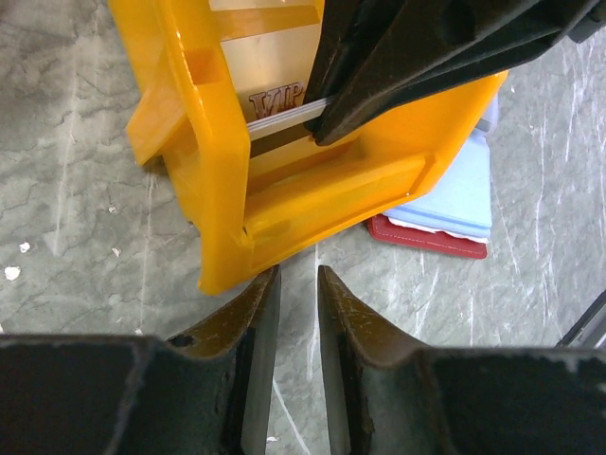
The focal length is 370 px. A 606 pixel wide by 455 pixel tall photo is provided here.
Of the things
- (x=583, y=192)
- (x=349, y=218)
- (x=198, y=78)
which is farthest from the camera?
(x=583, y=192)

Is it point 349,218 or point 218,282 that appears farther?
point 349,218

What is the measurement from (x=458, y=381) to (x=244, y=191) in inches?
2.69

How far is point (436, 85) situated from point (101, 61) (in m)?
0.118

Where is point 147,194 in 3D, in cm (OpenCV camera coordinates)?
(-5.9, -1.3, 14.0)

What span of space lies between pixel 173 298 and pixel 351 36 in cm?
11.0

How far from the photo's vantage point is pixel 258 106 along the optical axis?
151 mm

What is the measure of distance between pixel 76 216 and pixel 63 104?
3.9 cm

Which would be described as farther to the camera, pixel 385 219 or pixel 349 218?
pixel 385 219

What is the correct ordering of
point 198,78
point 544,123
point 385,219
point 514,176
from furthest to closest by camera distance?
point 544,123 > point 514,176 > point 385,219 > point 198,78

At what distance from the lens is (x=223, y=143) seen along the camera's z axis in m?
0.076

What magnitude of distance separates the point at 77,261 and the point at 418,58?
0.404 ft

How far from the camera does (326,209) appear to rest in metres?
0.133

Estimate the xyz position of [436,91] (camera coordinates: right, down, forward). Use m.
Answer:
(0.044, -0.046, 0.121)

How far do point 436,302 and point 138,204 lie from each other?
17.7 centimetres

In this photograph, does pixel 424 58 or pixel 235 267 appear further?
pixel 235 267

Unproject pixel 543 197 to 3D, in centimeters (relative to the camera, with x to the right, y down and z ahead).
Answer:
(20.1, -2.7, 30.6)

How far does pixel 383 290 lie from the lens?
0.668 ft

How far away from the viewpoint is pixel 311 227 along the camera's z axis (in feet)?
0.443

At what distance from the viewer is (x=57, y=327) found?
123mm

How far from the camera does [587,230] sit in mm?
350

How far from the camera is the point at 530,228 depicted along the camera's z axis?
0.292 m

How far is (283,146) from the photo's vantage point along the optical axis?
133 millimetres
